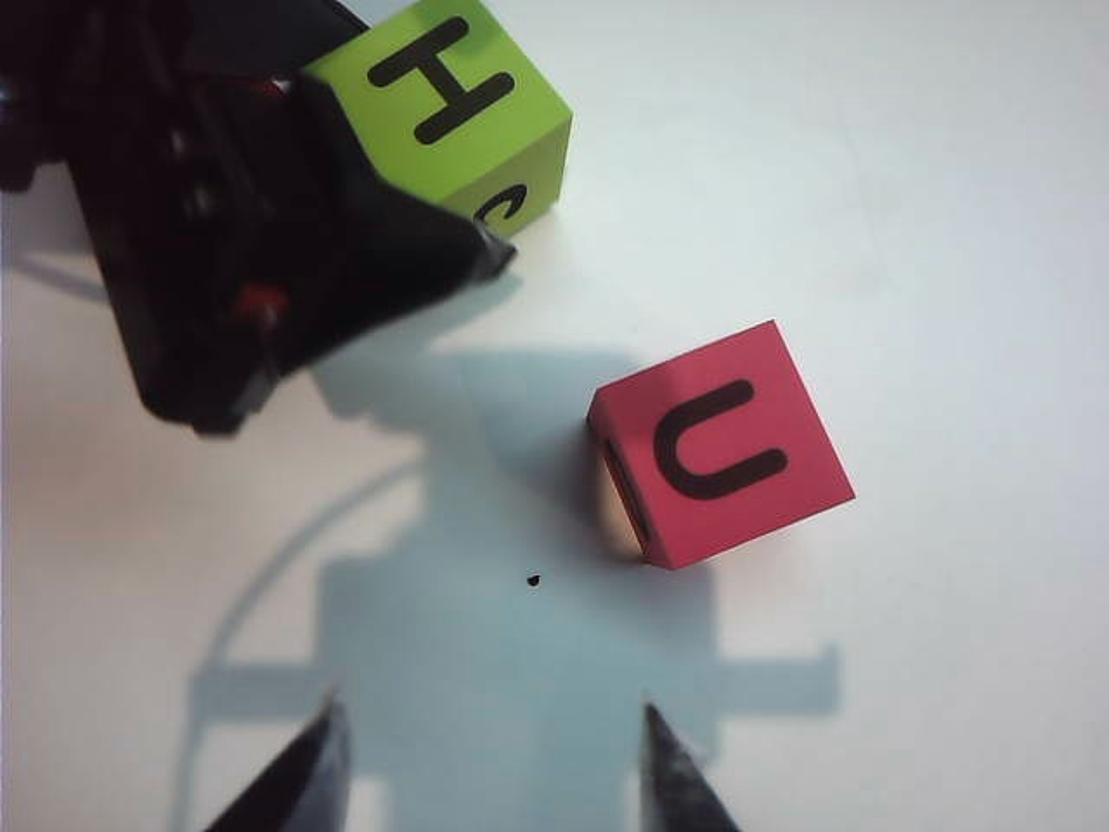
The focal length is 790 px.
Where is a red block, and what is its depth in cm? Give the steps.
Pixel: (718, 449)
Endpoints: (679, 355), (753, 536)
Span in pixels = sqrt((753 - 679)^2 + (536 - 355)^2) = 196 px
Actual span ≈ 4.9 cm
Distance from the camera = focal length * actual span / span in pixels = 790 * 4.9 / 196 = 19.8 cm
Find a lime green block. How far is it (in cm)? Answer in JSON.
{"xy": [460, 122], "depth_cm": 20.6}
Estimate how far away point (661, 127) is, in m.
0.265
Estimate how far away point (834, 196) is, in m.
0.263
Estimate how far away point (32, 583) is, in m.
0.235
